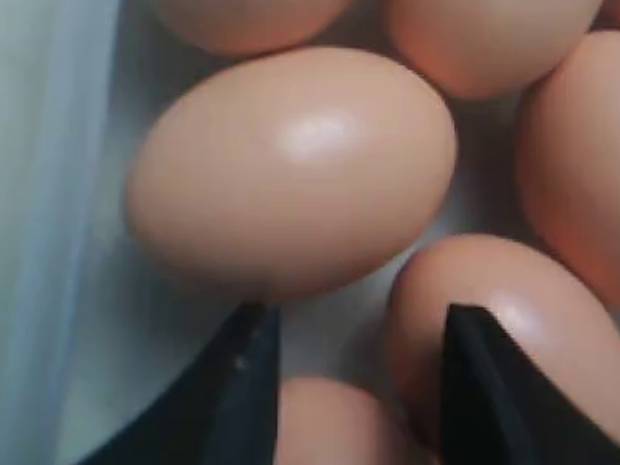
[INFO] the brown eggs at (290, 169) z-depth: 119 millimeters.
[INFO] sensor-to-point (447, 48) distance: 140 millimeters.
[INFO] sensor-to-point (354, 215) distance: 123 millimeters.
[INFO] measured distance the brown eggs at (290, 169) to point (491, 395): 46 millimeters.
[INFO] true distance point (447, 48) to point (536, 293): 46 millimeters.
